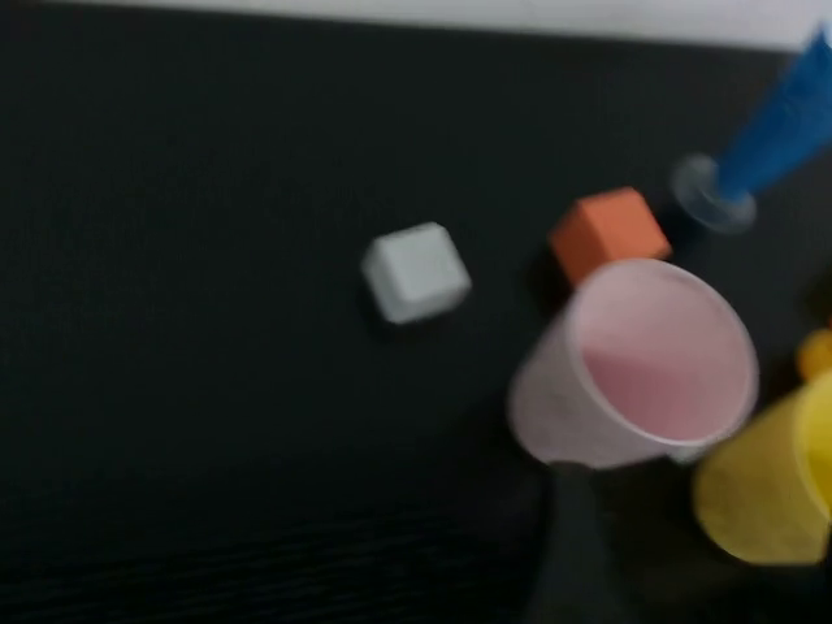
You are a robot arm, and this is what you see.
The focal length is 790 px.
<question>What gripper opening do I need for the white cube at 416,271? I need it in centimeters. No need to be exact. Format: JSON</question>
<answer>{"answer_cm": 5}</answer>
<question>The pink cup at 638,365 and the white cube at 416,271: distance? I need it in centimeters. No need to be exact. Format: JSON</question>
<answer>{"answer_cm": 11}</answer>
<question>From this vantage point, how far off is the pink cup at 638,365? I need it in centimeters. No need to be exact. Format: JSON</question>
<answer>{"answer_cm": 35}</answer>
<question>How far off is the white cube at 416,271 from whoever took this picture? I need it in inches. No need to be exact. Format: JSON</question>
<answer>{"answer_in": 15}</answer>
